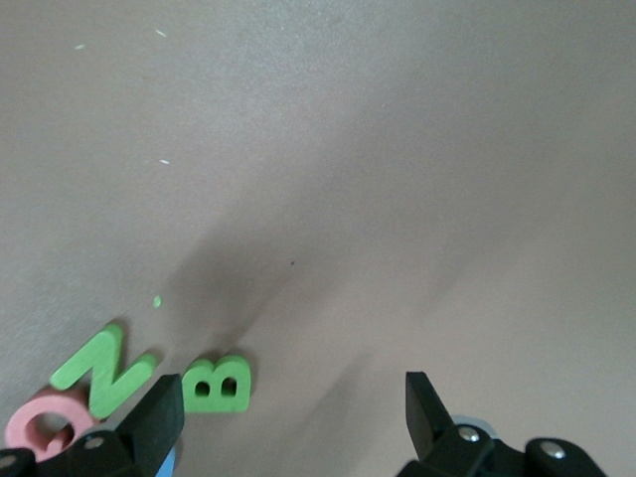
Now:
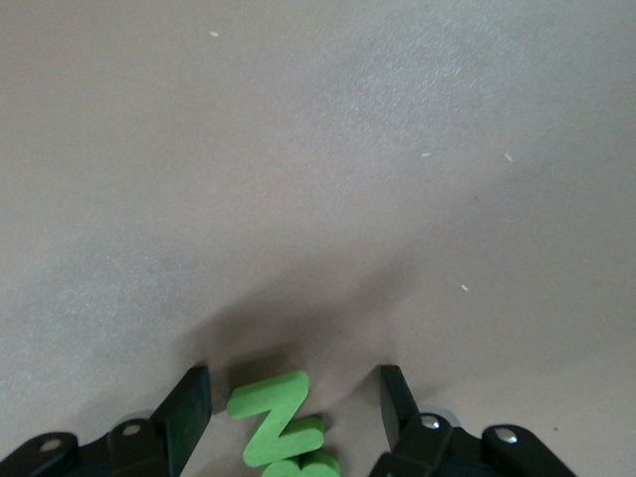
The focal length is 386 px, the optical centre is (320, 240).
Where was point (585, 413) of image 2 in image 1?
[314, 243]
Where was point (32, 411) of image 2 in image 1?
out of view
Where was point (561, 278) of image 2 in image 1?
[251, 131]
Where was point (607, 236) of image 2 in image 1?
[278, 84]
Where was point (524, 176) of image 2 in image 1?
[183, 47]
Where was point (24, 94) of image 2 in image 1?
out of view
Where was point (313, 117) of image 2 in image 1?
out of view
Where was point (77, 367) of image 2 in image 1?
out of view
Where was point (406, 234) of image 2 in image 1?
[92, 126]
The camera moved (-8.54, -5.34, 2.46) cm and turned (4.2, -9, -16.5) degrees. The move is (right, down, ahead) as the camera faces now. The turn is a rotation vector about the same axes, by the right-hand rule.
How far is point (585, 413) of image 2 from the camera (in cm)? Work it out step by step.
Match in image 1: (314, 243)
Lens distortion: small
With the camera's turn undone = (314, 243) rotated by (-4.2, 9, 16.5) degrees = (370, 278)
Disparity in x = 370 - 585 = -215 px
Pixels from centre = 370 - 320 = 50 px
Depth = (focal length · move right - pixels from centre · move ahead) / disparity = (386 · (-8.54) - 50 · 2.46) / (-215) = (-3296.44 - 123) / (-215) = -3419.44 / (-215) = 15.9 cm
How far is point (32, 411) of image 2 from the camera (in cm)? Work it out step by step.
Match in image 1: out of view, so can't triangulate
Depth by eye ≈ 15.1 cm
